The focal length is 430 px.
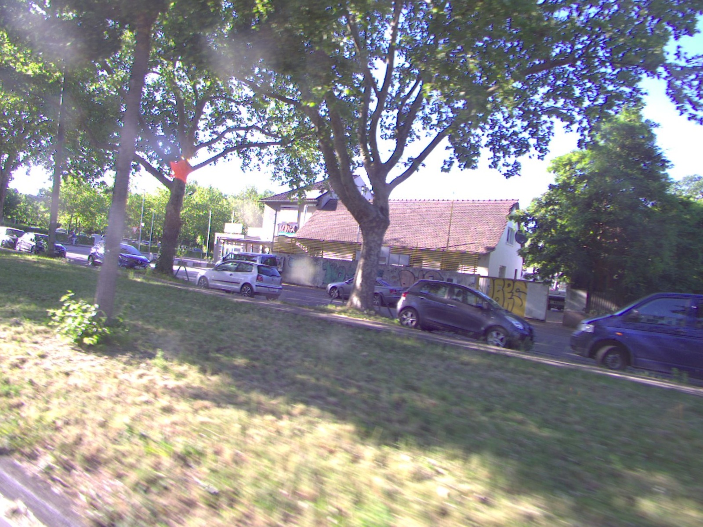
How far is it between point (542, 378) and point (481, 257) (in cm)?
1985

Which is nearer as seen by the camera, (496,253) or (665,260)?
(665,260)

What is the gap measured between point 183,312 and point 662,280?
18301 mm

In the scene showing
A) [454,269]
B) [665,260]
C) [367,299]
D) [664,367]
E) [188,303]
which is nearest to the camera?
[664,367]

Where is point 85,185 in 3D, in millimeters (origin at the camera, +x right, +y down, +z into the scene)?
(-18624, -5234, 30565)

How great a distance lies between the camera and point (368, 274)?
44.8 feet

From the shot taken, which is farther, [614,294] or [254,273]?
[614,294]

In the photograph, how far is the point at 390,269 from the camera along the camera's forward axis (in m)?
26.7

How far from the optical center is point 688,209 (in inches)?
761

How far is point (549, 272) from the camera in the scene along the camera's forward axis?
1950cm

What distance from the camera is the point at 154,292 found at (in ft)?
39.6

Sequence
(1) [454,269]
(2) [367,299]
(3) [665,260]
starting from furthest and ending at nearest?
(1) [454,269] > (3) [665,260] > (2) [367,299]

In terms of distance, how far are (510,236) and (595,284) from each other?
26.1 feet

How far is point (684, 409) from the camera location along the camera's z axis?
5.36 metres

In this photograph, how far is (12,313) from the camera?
703 centimetres

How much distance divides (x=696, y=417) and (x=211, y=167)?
22850 mm

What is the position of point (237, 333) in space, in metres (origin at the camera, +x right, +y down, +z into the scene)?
(-2.02, 1.20, 7.68)

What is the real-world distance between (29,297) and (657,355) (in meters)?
13.1

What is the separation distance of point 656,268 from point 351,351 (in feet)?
50.2

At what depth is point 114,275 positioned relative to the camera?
561 centimetres

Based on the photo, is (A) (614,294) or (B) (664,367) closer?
(B) (664,367)

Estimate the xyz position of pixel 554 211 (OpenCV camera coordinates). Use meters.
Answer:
(10.18, -2.52, 21.80)

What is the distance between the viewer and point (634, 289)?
17949mm
